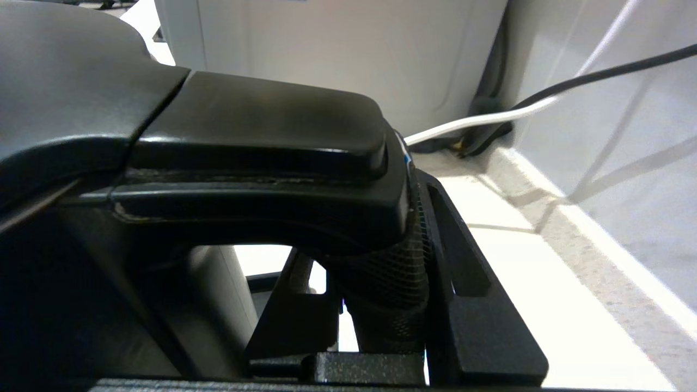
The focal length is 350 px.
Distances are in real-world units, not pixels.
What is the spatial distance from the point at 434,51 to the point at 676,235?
0.271 metres

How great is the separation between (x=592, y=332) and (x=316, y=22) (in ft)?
1.206

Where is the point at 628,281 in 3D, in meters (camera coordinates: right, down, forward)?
(0.234, 0.071, 0.294)

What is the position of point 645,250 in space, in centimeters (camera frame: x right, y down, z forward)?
(24.8, 4.6, 29.3)

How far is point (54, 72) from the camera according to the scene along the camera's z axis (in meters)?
0.067

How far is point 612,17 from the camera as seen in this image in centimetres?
30.3

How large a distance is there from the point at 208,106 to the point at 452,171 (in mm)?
438

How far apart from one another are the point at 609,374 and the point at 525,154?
0.245 m

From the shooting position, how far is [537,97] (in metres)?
0.312

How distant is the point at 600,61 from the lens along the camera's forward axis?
317 mm

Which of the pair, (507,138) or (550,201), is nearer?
(550,201)

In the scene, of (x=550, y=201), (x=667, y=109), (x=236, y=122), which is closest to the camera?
(x=236, y=122)

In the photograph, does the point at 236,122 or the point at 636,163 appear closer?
the point at 236,122

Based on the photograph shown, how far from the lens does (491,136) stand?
443mm

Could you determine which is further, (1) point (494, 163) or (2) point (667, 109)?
(1) point (494, 163)

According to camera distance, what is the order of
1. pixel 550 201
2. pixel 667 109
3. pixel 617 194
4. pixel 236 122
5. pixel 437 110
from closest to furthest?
pixel 236 122
pixel 667 109
pixel 617 194
pixel 550 201
pixel 437 110

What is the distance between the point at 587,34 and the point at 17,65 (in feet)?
1.328

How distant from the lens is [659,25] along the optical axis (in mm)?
268

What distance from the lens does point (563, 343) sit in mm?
283

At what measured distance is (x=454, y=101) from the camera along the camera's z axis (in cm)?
43.3

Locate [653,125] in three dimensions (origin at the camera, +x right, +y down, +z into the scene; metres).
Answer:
(0.243, -0.057, 0.280)

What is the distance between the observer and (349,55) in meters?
0.361

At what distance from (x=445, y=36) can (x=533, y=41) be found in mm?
99
